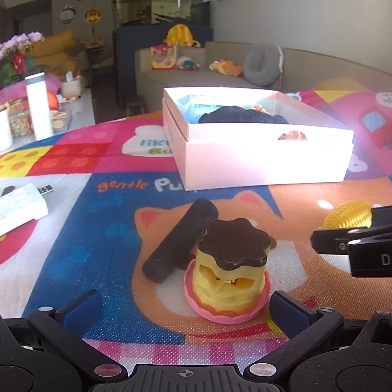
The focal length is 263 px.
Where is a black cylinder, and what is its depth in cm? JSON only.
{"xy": [180, 240], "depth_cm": 17.9}
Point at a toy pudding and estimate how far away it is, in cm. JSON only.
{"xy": [231, 269], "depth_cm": 12.1}
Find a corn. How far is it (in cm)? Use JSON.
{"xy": [347, 212], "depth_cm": 16.9}
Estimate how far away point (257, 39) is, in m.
1.645
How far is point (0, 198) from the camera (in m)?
0.218
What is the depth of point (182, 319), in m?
0.150
